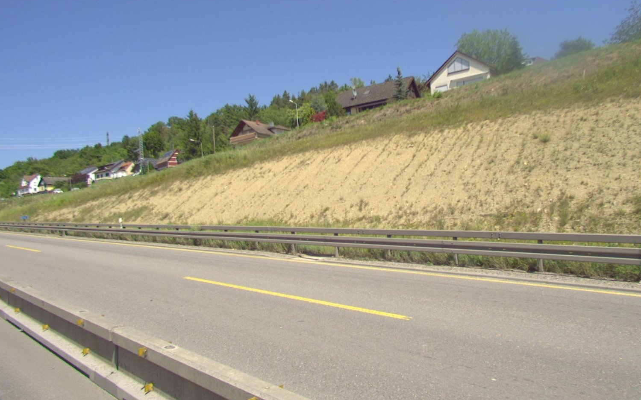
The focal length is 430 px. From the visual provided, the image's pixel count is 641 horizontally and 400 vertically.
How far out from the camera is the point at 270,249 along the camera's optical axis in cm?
1501

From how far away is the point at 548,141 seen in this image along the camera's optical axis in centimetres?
1675

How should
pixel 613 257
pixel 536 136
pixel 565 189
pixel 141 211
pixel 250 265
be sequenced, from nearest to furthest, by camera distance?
pixel 613 257 → pixel 250 265 → pixel 565 189 → pixel 536 136 → pixel 141 211

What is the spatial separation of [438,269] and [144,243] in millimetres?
16656

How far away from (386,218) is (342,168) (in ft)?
24.6

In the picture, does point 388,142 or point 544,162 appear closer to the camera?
point 544,162

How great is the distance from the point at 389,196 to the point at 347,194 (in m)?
2.77

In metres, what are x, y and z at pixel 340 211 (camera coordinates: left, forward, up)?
(-0.94, 19.50, -0.53)

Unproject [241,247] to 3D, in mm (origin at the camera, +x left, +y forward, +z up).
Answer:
(2952, 16251, -1746)

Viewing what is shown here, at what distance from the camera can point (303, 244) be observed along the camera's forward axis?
13.6 meters

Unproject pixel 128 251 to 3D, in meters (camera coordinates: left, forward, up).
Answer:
(8.02, 18.38, -2.10)

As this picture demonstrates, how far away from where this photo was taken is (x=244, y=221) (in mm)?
23817

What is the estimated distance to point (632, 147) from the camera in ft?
45.7

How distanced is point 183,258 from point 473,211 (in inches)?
401

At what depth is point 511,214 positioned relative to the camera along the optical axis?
44.9ft

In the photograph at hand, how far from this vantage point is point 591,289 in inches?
281

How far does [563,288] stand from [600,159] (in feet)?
29.9

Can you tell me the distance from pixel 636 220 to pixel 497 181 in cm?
523

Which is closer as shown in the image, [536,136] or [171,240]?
[536,136]

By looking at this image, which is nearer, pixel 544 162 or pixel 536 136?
pixel 544 162

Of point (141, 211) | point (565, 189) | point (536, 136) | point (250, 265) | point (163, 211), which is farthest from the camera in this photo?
point (141, 211)

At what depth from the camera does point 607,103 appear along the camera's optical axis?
17.3 metres

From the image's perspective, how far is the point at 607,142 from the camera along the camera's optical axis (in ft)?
48.8
